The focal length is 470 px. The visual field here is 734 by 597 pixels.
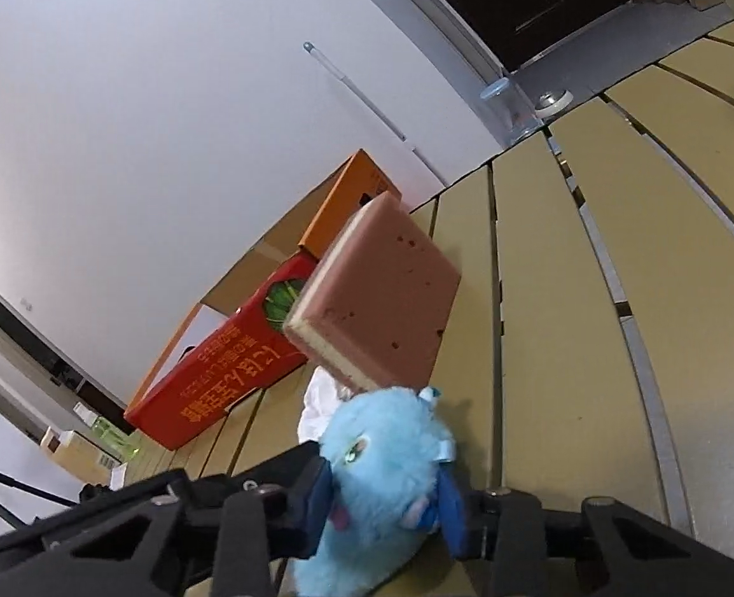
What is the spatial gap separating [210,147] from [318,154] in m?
0.435

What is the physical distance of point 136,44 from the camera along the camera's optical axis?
145.3cm

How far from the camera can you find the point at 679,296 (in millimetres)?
146

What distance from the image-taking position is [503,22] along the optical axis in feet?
10.134

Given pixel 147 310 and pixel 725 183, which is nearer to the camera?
pixel 725 183

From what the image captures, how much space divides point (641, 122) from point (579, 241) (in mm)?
117

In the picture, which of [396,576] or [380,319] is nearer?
[396,576]

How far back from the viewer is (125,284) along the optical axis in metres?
2.239

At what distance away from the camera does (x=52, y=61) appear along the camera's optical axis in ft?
5.006

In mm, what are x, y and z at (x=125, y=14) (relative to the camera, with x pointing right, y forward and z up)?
(-902, 1381, 1100)

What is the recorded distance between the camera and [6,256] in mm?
2367

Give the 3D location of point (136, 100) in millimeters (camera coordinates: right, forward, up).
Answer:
(-904, 1601, 806)

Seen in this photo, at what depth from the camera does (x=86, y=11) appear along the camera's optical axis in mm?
1374

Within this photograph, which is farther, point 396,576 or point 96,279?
point 96,279

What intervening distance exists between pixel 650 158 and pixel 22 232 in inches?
115.34

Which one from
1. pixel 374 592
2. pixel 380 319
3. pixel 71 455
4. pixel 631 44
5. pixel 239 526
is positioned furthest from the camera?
pixel 631 44

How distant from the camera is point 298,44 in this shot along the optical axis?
138.4cm

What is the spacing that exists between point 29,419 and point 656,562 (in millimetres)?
4267

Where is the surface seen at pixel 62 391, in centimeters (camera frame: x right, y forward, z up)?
(-263.9, 342.0, -71.1)

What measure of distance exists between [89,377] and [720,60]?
359.3cm

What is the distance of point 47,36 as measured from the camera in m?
1.449

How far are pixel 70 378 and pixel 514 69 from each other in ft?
14.488

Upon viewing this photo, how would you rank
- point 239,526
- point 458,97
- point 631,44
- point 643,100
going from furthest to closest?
point 631,44
point 458,97
point 643,100
point 239,526
